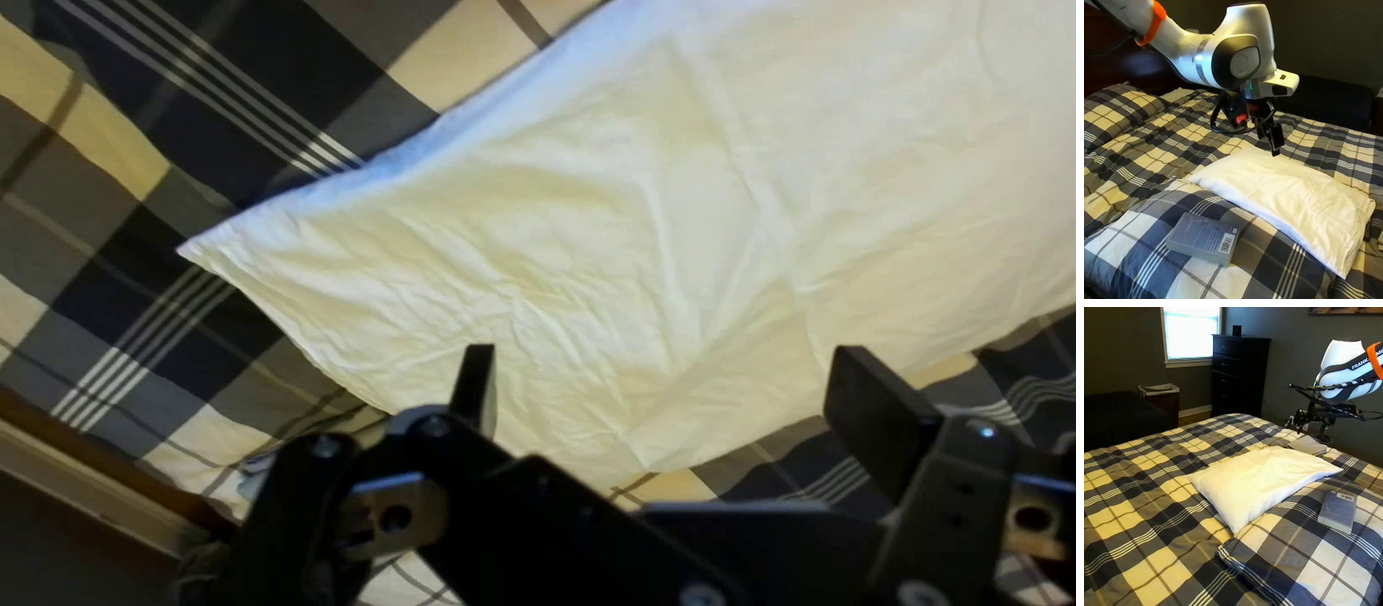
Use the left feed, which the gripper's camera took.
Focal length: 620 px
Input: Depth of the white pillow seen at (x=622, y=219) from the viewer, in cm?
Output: Approximately 40 centimetres
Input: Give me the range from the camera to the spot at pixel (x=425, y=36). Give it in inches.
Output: Approximately 13 inches
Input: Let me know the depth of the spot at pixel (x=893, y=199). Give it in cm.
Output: Approximately 42 centimetres
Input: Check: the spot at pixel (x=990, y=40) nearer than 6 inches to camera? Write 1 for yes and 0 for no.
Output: 0
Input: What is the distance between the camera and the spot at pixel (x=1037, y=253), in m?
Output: Approximately 0.49 metres
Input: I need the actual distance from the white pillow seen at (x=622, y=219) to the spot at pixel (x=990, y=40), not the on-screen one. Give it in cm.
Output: Approximately 23 centimetres
